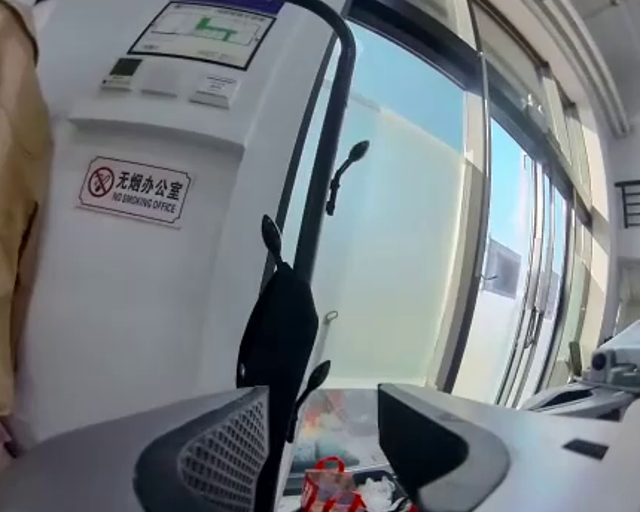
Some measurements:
Please tell me the depth of the coat rack at (322, 154) as seen from the camera. Report lengths in m. Number only.

0.259

From this vantage point, how far off is the surface at (484, 219)? Report lengths in m. Number only.

0.958

Estimate depth: the surface at (475, 378). Report lengths in m. Number only.

1.068

